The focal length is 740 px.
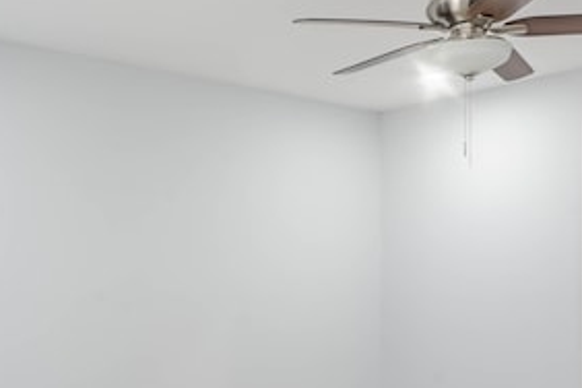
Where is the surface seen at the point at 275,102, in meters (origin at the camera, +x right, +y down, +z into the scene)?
(-0.11, -0.60, 5.03)

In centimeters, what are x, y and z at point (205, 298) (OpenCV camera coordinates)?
(-53, 65, 455)

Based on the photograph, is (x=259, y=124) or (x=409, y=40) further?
(x=259, y=124)

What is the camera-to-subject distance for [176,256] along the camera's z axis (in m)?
4.43

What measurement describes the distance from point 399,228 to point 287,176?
0.96 m

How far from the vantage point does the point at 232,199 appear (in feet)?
15.6

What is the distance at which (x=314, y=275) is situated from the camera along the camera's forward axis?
5.14m

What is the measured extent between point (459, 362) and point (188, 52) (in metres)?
2.66

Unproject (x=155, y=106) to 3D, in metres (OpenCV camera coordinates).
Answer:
(-0.80, -0.51, 4.42)

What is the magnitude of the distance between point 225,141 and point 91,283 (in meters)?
1.28

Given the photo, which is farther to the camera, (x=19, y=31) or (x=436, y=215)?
(x=436, y=215)

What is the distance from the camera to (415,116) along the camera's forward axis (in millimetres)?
5387

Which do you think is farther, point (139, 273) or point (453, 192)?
point (453, 192)

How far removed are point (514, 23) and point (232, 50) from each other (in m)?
1.77

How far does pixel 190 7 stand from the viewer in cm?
341

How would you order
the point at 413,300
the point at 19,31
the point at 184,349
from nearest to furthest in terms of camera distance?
the point at 19,31, the point at 184,349, the point at 413,300

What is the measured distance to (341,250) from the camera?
5.32m

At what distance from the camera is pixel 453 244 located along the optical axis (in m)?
5.04

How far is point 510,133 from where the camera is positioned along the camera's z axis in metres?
4.78

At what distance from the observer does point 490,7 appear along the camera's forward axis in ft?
8.47

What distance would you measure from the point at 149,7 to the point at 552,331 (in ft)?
9.62

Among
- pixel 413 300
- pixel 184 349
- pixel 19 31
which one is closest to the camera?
pixel 19 31

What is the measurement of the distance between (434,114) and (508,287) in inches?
52.6
